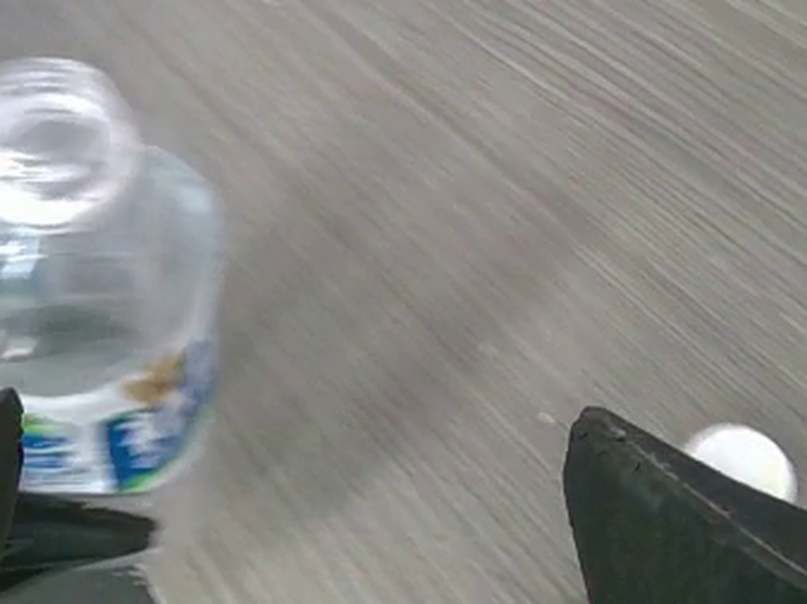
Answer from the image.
Along the approach vector, what's the offset from the TCP to the white cap at pixel column 734, row 450? Report lengths in cm. Approx. 6.7cm.
Does the end effector need a leftward or rightward shift to align with the white cap at pixel column 734, row 450? Right.
